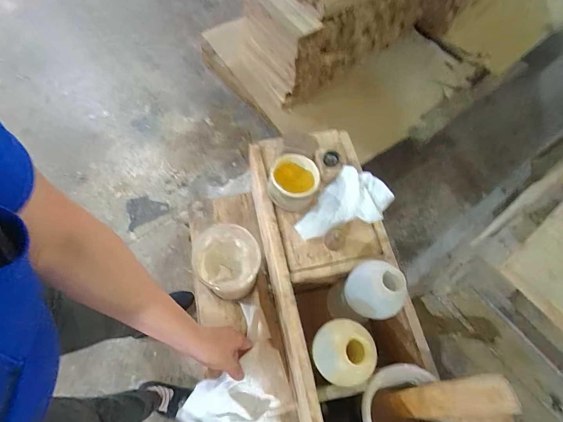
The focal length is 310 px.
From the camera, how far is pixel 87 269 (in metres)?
0.342

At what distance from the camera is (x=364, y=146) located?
177.6cm

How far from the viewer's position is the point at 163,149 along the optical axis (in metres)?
1.452

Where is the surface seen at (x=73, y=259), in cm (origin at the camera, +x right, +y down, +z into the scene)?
(-21.9, 5.1, 33.1)

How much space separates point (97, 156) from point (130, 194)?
25.9 centimetres

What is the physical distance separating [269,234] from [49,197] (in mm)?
295

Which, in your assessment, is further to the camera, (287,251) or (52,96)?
(52,96)

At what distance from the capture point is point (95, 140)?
1.446 meters

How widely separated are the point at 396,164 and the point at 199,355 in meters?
1.323

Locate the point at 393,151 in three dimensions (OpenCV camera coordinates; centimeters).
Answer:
(53.2, -28.3, 149.1)

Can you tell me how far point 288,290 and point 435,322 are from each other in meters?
0.267

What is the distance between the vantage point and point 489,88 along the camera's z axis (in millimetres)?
1935

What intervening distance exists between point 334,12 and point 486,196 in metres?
0.989

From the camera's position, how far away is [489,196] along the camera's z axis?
1.317 meters

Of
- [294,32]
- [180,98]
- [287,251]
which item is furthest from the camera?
[180,98]

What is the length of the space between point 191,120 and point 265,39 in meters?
0.525

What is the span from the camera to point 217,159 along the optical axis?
1.458m

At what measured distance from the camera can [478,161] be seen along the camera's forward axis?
1490 millimetres

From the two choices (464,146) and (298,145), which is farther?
(464,146)

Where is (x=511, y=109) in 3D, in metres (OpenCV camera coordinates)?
(1.111, -0.489, 1.518)

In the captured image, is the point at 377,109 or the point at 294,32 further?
the point at 377,109

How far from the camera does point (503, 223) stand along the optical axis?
555 millimetres

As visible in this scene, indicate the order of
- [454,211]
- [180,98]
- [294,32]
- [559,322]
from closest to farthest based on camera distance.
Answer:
[559,322] < [294,32] < [454,211] < [180,98]
